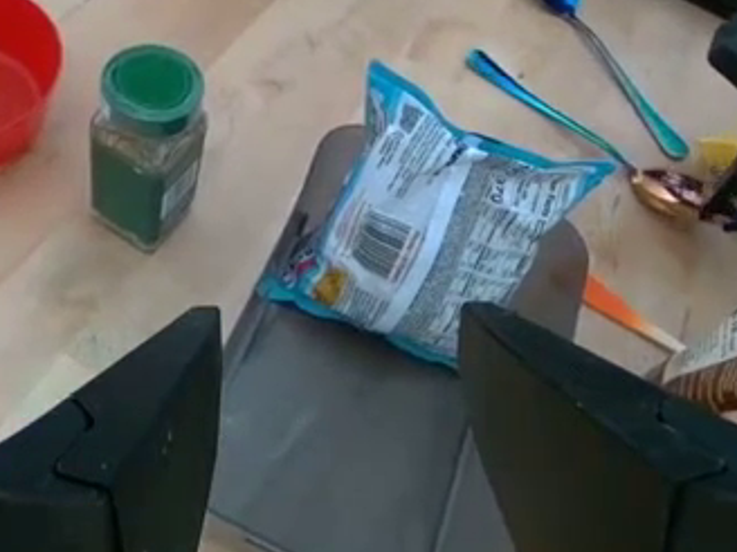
Query: Is the blue bag seen at (430, 216) hovering to the left of the claw?
A: No
B: Yes
Result: A
Query: Would the gripper's fingertips be past the blue bag seen at (430, 216) after a 30cm push forward?
A: No
B: Yes
Result: B
Query: The blue bag seen at (430, 216) stays where it is. Does the grey tray seen at (329, 461) need to move up or down in the image to get there?
A: up
B: down
Result: A
